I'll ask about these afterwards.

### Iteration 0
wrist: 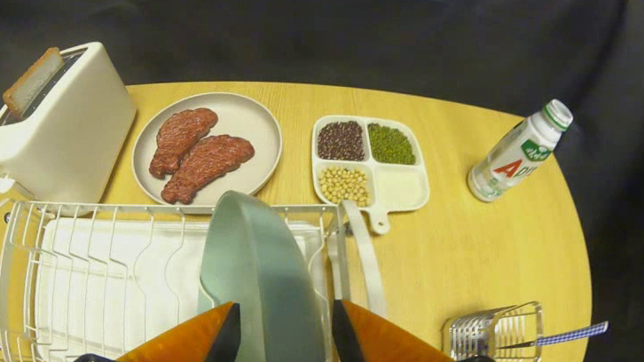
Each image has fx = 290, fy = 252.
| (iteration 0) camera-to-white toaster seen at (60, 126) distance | 203 mm |

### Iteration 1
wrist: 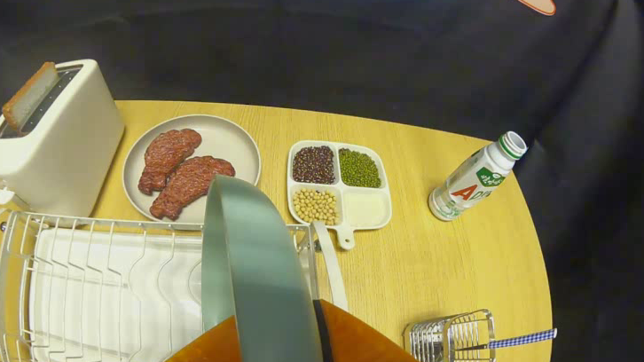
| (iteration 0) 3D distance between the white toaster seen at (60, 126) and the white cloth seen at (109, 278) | 197 mm |

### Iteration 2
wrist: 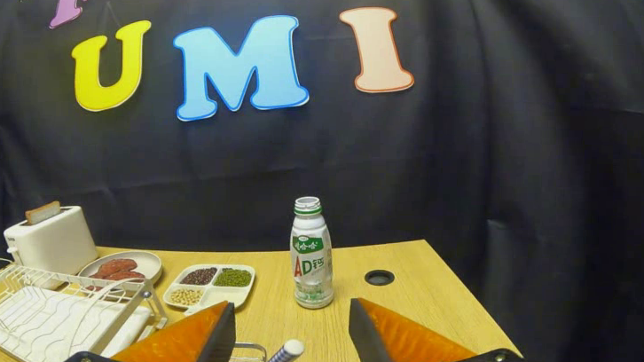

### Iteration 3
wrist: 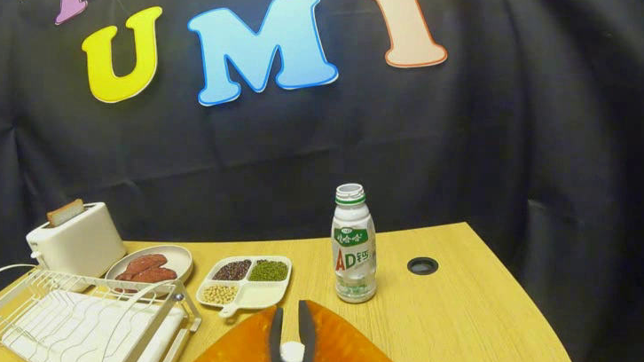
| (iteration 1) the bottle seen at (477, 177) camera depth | 362 mm |
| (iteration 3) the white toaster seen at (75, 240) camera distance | 422 mm |
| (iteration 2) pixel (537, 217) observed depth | 571 mm |
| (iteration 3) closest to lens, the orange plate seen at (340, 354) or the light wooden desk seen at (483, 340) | the orange plate |
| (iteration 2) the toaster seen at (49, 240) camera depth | 387 mm |
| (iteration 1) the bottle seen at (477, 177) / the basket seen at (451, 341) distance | 244 mm |
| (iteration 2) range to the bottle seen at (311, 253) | 394 mm |
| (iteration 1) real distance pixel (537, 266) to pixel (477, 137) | 498 mm |
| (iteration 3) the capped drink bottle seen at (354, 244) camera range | 366 mm |
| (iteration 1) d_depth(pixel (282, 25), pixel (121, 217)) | 138 mm |
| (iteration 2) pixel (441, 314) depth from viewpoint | 371 mm |
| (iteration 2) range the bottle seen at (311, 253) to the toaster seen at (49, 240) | 545 mm |
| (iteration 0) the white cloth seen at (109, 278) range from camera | 238 mm |
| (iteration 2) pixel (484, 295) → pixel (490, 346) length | 511 mm |
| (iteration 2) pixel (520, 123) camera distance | 601 mm |
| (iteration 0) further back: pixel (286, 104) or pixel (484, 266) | pixel (286, 104) |
